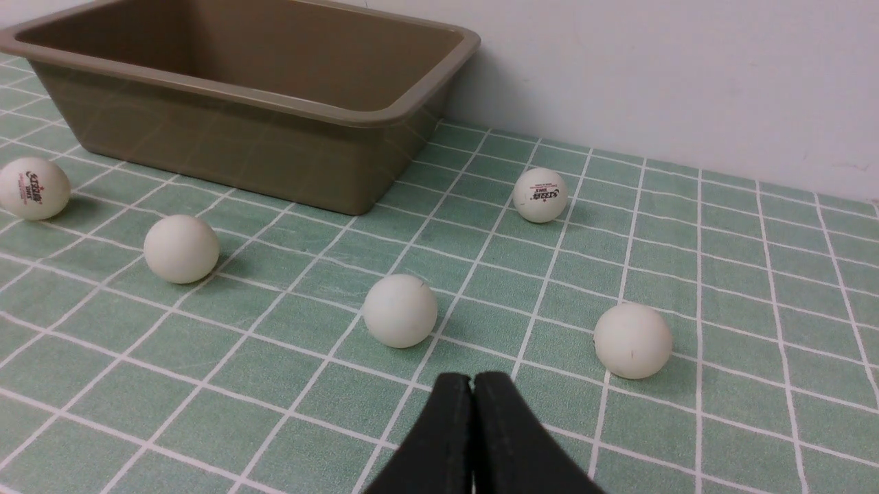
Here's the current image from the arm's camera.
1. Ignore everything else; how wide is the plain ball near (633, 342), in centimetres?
3.9 centimetres
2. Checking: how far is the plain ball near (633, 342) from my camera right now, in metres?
0.324 metres
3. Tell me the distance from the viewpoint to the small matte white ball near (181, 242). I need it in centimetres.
35.5 centimetres
